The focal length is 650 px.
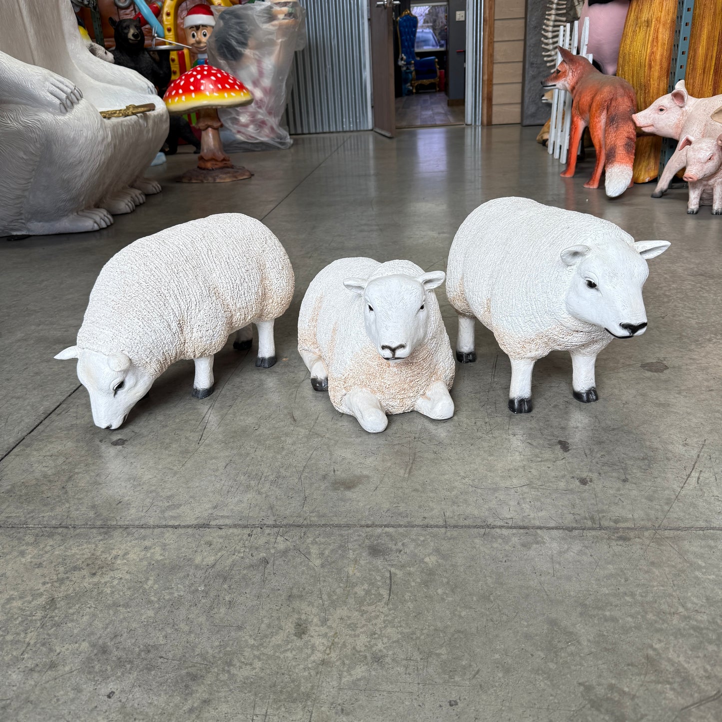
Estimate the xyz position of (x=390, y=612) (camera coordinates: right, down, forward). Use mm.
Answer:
(71, 592, 1522)

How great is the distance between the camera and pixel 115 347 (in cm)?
223

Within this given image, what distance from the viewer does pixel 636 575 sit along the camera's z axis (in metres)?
1.58

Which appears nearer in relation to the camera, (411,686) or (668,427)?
(411,686)

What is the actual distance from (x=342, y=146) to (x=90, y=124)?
524cm

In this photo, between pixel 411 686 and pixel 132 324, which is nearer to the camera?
pixel 411 686

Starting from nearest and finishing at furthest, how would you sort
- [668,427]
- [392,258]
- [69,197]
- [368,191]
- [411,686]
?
[411,686], [668,427], [392,258], [69,197], [368,191]

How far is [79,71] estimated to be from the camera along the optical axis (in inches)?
231

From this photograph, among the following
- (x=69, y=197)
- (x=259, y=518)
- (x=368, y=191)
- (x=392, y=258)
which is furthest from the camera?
(x=368, y=191)

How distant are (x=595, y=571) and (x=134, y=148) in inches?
212

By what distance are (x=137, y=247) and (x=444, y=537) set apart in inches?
61.6

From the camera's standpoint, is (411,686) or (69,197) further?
(69,197)

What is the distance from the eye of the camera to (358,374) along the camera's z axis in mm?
2271

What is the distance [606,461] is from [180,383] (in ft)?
5.65

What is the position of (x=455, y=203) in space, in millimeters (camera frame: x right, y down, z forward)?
(810, -1351, 5547)

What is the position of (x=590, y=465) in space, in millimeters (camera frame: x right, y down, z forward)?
(720, 329, 2025)

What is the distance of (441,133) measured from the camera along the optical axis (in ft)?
33.0

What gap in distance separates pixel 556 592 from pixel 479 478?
1.63 ft

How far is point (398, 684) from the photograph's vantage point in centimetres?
134

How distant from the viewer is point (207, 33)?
8.63 meters

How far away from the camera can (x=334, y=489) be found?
1983 mm

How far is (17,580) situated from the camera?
1693 mm

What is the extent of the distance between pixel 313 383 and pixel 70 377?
1.11 m
